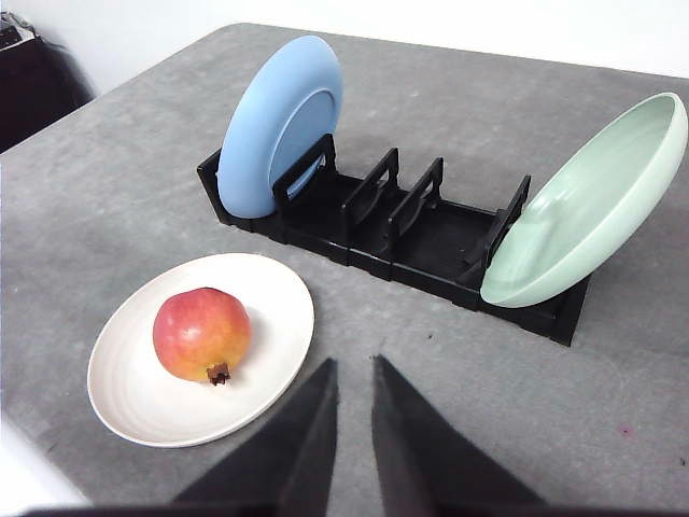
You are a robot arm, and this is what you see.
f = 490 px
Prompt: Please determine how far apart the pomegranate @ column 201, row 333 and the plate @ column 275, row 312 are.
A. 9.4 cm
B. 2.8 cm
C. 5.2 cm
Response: A.

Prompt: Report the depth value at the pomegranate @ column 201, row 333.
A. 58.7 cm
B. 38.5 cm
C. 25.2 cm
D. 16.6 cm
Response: B.

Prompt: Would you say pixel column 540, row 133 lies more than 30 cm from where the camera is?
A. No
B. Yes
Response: B.

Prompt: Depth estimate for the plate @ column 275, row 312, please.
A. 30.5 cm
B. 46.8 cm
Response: B.

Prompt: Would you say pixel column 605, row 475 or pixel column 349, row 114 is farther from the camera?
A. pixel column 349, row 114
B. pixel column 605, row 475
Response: A.

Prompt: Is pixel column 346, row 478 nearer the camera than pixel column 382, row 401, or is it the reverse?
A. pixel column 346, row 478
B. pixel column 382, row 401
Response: B.

